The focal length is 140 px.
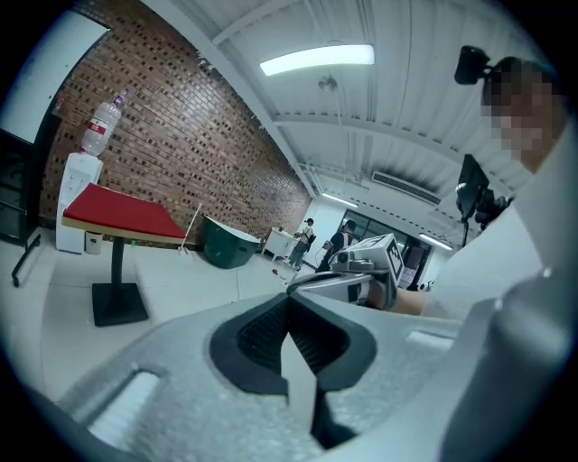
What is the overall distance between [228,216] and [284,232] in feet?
6.88

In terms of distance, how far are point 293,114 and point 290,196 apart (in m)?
2.20

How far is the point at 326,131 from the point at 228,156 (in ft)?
5.95

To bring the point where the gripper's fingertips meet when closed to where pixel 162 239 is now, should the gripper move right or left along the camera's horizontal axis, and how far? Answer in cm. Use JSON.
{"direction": "left", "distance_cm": 63.3}

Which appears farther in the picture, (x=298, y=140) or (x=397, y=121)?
(x=298, y=140)

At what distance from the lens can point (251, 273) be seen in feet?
7.54

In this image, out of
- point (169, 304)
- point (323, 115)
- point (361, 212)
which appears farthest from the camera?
point (361, 212)

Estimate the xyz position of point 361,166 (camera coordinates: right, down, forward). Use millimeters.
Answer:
(1630, -1388, 2686)

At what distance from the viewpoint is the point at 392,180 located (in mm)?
2285

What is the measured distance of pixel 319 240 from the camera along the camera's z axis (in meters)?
5.05

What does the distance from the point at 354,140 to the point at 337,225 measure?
130.03 inches

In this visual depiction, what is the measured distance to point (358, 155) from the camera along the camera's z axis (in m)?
2.41

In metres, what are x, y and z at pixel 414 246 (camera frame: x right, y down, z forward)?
(4.857, 0.710, 4.177)

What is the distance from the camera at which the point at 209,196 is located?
6.246 ft

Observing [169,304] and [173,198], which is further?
[173,198]

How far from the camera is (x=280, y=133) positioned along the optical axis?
2537 mm

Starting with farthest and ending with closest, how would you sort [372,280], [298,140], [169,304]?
[298,140], [169,304], [372,280]

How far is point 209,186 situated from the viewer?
6.012 feet

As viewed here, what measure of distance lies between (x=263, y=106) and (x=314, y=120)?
3.151 ft

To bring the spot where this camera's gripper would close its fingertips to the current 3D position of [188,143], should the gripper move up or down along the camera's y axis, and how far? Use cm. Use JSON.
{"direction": "up", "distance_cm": 110.4}

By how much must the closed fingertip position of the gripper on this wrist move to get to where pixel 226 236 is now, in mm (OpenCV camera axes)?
(-873, 63, 1690)

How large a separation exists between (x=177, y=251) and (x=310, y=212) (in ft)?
15.06

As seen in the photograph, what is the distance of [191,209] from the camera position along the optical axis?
1736 mm

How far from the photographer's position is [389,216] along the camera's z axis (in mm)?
4389

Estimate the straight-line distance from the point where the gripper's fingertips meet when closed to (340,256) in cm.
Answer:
13.1

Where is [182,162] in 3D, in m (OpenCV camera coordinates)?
(-1.324, -0.826, 1.365)
